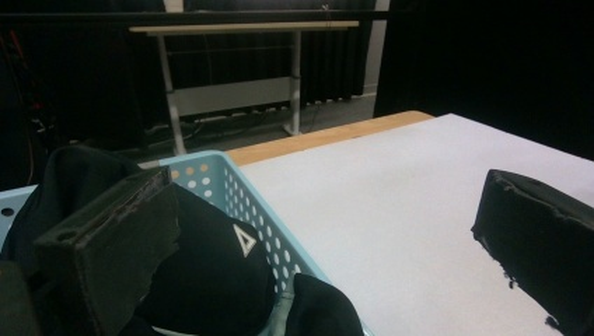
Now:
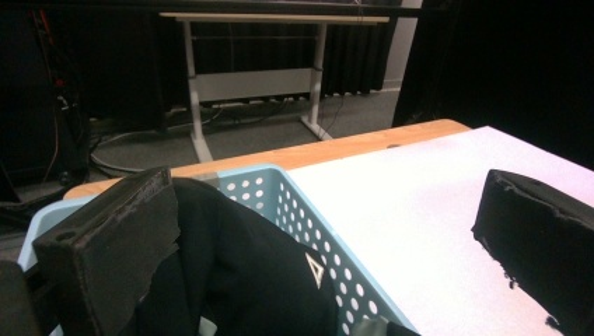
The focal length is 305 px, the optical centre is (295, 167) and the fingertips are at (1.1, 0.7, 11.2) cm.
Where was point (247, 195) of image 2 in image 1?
[193, 183]
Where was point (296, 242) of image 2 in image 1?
[227, 217]
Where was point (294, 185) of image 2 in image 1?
[235, 168]
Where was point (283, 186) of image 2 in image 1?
[227, 171]
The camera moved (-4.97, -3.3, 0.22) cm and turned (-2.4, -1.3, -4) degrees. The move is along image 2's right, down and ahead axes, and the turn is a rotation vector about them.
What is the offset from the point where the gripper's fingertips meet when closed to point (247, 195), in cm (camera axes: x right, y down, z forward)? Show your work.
In image 1: (193, 183)
Lens distortion: small
Without the rotation = (193, 183) rotated by (2.4, 1.3, 4) degrees = (200, 163)
Disparity in x = 200 - 247 = -47 px
Pixels from centre = 200 - 295 = -95 px
Depth = (focal length * move right - pixels from centre * move ahead) / disparity = (305 * (-4.97) - (-95) * 0.22) / (-47) = (-1515.85 - (-20.9)) / (-47) = -1494.95 / (-47) = 31.8 cm
Right of the camera = (x - centre x) * depth / focal length = (247 - 295) * 31.8 / 305 = -5.0 cm
Down from the camera = (y - centre y) * depth / focal length = (195 - 167) * 31.8 / 305 = 2.9 cm
From the fingertips = (right, down, depth) - fingertips = (-5.0, 2.9, 31.8) - (1.1, 0.7, 11.2) = (-6.1, 2.2, 20.6) cm
Between the fingers? no
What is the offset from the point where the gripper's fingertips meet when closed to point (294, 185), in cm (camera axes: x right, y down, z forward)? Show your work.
In image 1: (235, 168)
Lens distortion: small
Without the rotation = (235, 168) rotated by (2.4, 1.3, 4) degrees = (243, 151)
Disparity in x = 243 - 294 = -51 px
Pixels from centre = 243 - 295 = -52 px
Depth = (focal length * move right - pixels from centre * move ahead) / disparity = (305 * (-4.97) - (-52) * 0.22) / (-51) = (-1515.85 - (-11.44)) / (-51) = -1504.41 / (-51) = 29.5 cm
Right of the camera = (x - centre x) * depth / focal length = (294 - 295) * 29.5 / 305 = -0.1 cm
Down from the camera = (y - centre y) * depth / focal length = (185 - 167) * 29.5 / 305 = 1.7 cm
From the fingertips = (right, down, depth) - fingertips = (-0.1, 1.7, 29.5) - (1.1, 0.7, 11.2) = (-1.2, 1.0, 18.3) cm
Between the fingers? no
